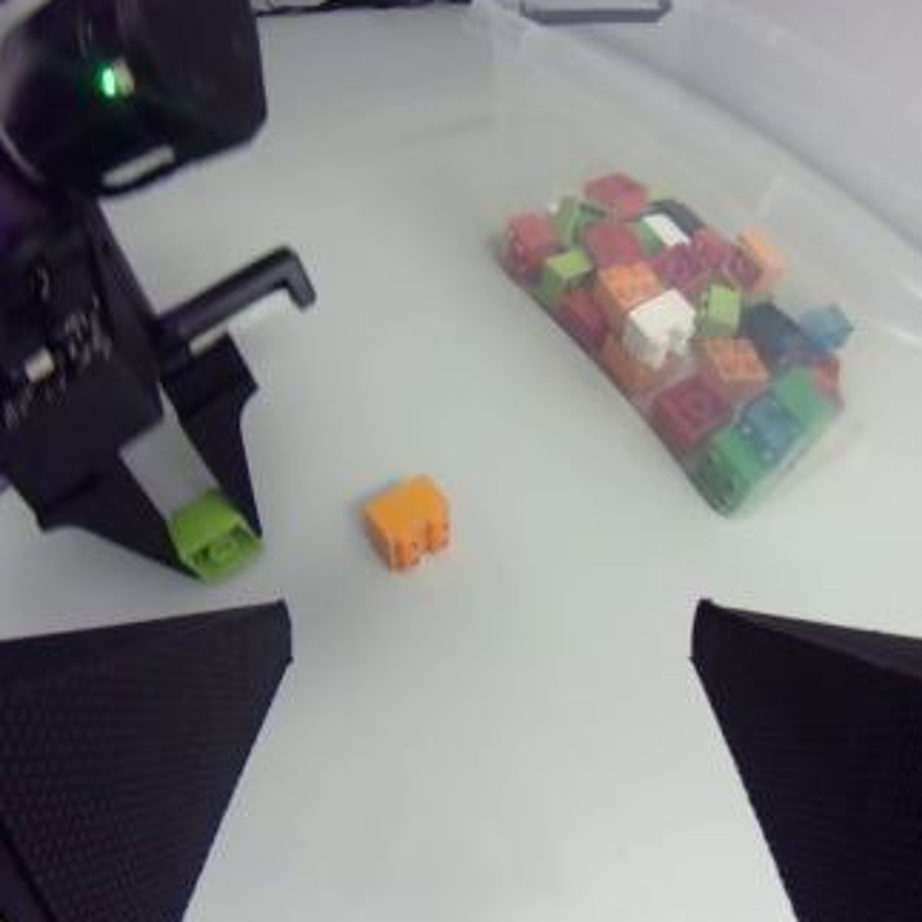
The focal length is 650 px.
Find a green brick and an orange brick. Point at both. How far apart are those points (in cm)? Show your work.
Green brick: at (717, 323), depth ≈ 25.5 cm
Orange brick: at (406, 515), depth ≈ 26.9 cm
Difference across the image ≈ 15.2 cm
Depth difference = 26.9 - 25.5 = 1.4 cm
Straight-line distance = sqrt(difference across the image^2 + depth difference^2) = sqrt(15.2^2 + 1.4^2) = 15.3 cm
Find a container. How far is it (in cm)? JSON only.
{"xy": [712, 169], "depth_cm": 19.9}
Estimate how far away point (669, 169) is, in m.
0.23
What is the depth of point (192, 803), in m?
0.07
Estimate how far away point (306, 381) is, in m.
0.35
